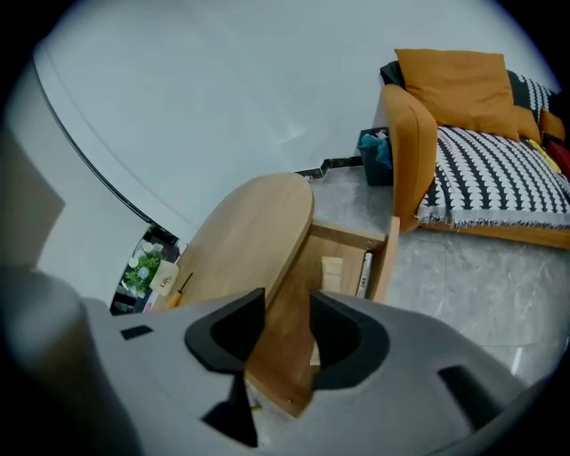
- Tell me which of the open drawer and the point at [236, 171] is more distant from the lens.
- the point at [236, 171]
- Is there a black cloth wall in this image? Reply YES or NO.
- NO
